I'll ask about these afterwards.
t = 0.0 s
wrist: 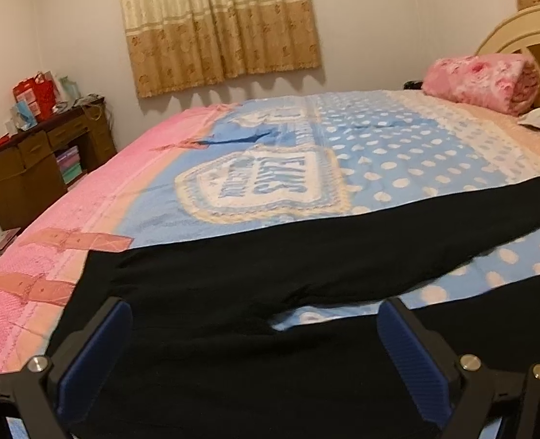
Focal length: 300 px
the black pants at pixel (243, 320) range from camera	27 cm
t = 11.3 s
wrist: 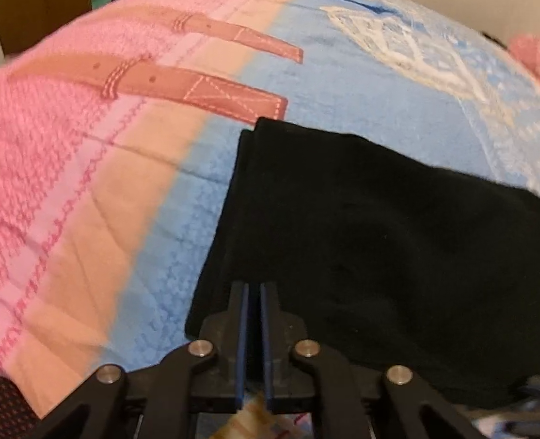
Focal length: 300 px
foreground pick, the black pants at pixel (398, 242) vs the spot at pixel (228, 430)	the spot at pixel (228, 430)
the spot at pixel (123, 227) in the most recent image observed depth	14 cm
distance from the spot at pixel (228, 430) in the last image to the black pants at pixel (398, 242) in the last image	12 cm
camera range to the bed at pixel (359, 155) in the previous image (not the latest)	62 cm
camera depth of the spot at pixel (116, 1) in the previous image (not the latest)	171 cm
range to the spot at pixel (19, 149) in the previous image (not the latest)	122 cm
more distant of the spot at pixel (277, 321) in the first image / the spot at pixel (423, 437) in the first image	the spot at pixel (277, 321) in the first image
